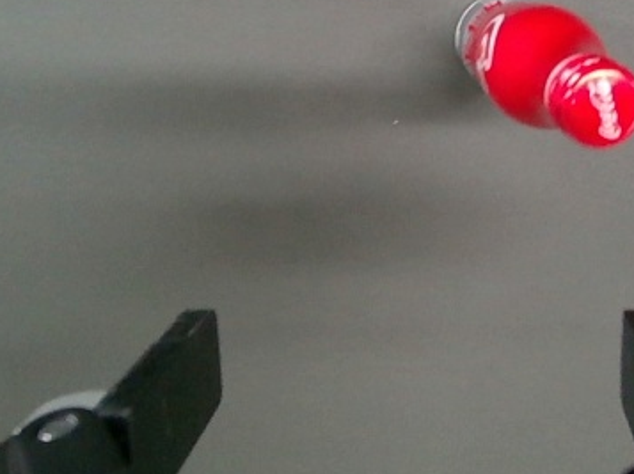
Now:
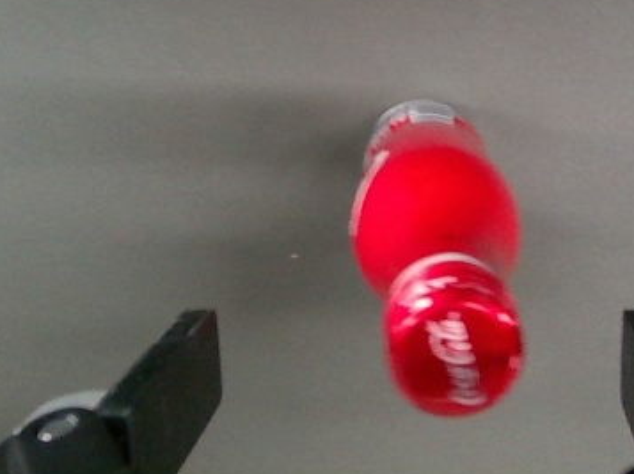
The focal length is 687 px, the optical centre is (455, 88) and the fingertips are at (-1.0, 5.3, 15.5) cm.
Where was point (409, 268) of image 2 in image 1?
[554, 68]
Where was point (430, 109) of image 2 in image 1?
out of view
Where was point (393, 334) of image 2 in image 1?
[557, 101]
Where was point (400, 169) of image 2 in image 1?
[517, 22]
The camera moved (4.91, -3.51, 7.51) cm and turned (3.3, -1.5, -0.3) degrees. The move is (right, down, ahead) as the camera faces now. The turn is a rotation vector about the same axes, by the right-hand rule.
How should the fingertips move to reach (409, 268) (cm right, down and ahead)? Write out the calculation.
Same point in image 1: (554, 68)
Lens distortion: small
Corrected for the turn = (554, 68) rotated by (-3.3, 1.5, 0.3) degrees = (572, 108)
Shift in x = 572 - 409 = 163 px
Pixels from centre = 572 - 455 = 117 px
Depth = (focal length * move right - pixels from centre * move ahead) / shift = (687 * 4.91 - 117 * 7.51) / 163 = (3373.17 - 878.67) / 163 = 2494.5 / 163 = 15.3 cm
Right of the camera = (x - centre x) * depth / focal length = (409 - 455) * 15.3 / 687 = -1.0 cm
Down from the camera = (y - centre y) * depth / focal length = (268 - 88) * 15.3 / 687 = 4.0 cm
Offset = (right, down, depth) - fingertips = (-1.0, 4.0, 15.3) - (-1.0, 5.3, 15.5) = (0.0, -1.3, -0.2) cm
Would closing now pinch that exact spot? maybe
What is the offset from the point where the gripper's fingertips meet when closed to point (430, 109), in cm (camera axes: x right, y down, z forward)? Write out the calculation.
Same point in image 1: out of view, so can't triangulate
Depth ~ 29.2 cm
Right of the camera = (x - centre x) * depth / focal length = (430 - 455) * 29.2 / 687 = -1.1 cm
Down from the camera = (y - centre y) * depth / focal length = (109 - 88) * 29.2 / 687 = 0.9 cm
Offset = (right, down, depth) - fingertips = (-1.1, 0.9, 29.2) - (-1.0, 5.3, 15.5) = (-0.1, -4.4, 13.7) cm
Would closing now pinch that exact spot? no
